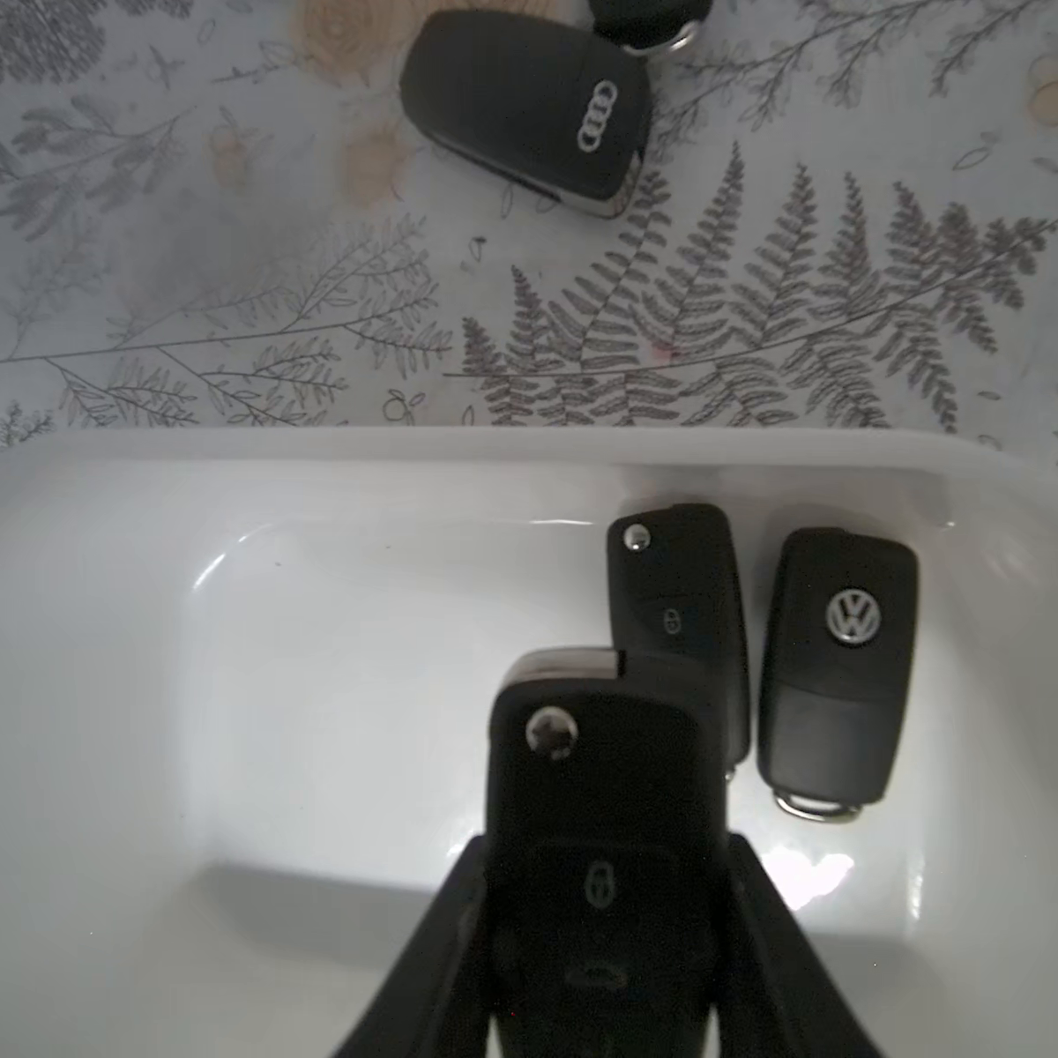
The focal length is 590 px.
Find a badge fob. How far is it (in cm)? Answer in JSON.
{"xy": [838, 661], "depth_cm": 14.4}
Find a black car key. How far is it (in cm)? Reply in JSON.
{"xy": [595, 805], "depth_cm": 7.8}
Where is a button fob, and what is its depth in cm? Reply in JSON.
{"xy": [676, 606], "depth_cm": 15.0}
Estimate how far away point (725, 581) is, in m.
0.148
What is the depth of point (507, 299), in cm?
17.1
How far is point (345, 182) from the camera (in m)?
0.175
